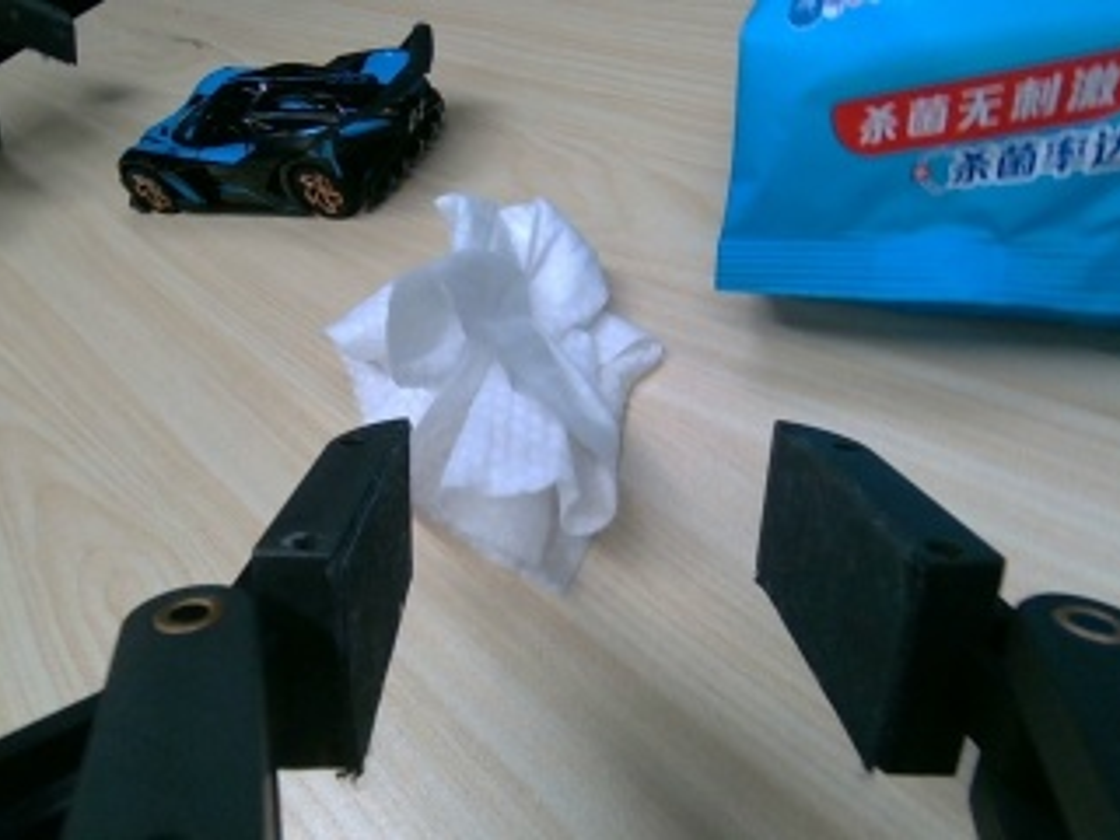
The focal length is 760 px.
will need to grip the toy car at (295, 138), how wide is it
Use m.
The width of the toy car at (295, 138) is 0.054 metres.
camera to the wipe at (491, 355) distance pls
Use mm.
From the viewpoint of this photo, the wipe at (491, 355) is 151 millimetres away.
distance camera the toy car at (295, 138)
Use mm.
The distance from the camera to the toy car at (295, 138) is 253 millimetres.
